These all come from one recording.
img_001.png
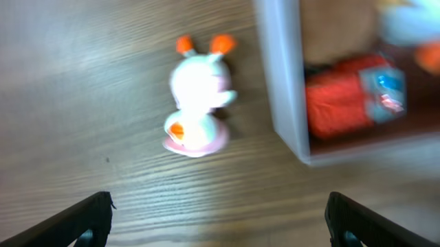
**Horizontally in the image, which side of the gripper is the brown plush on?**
Right.

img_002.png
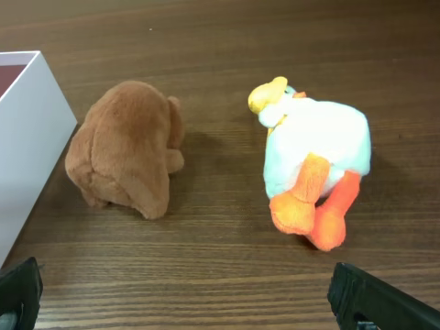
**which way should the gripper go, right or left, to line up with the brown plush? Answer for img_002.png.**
Left.

